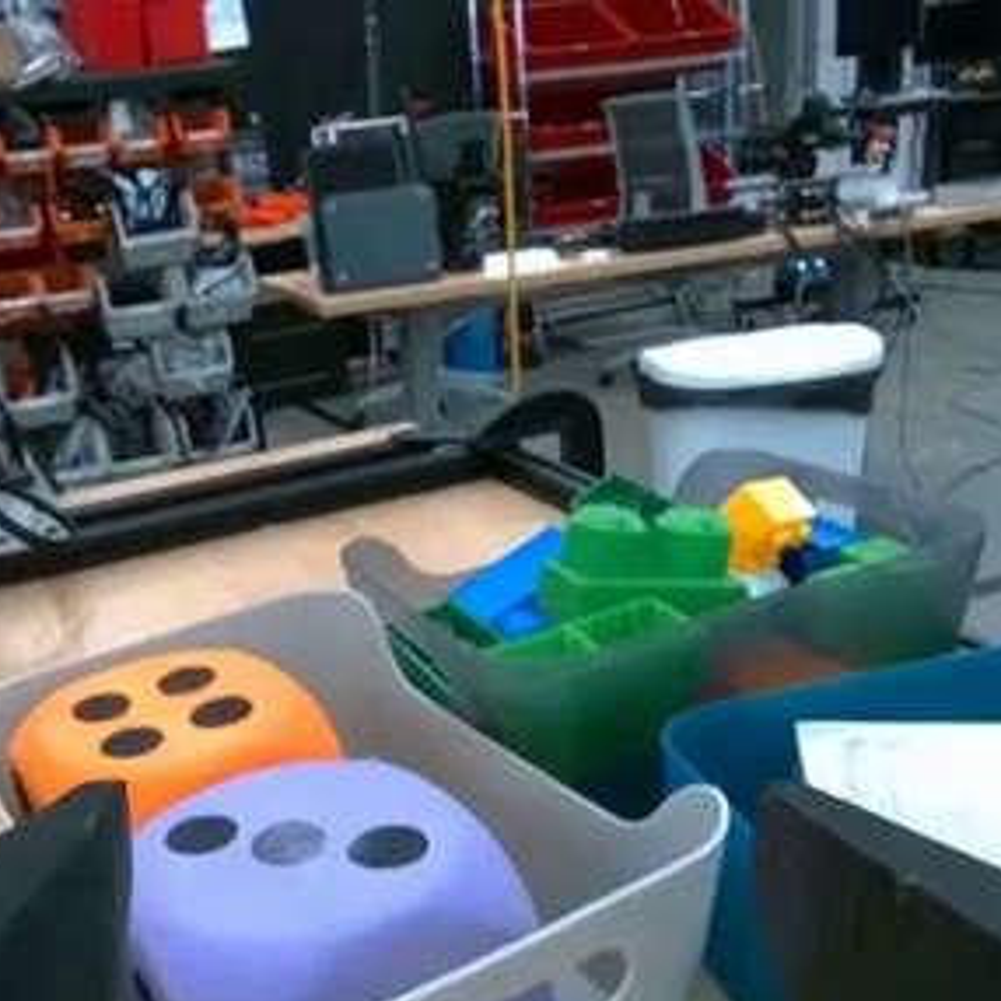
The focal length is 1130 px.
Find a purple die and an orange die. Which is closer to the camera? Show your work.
Purple die: pixel (323, 876), depth ≈ 23.5 cm
Orange die: pixel (183, 719), depth ≈ 30.9 cm
Depths: 23.5 < 30.9
Closer to the camera: purple die
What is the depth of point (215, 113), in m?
2.20
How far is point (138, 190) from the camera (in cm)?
214.4
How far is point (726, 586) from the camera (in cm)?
38.1
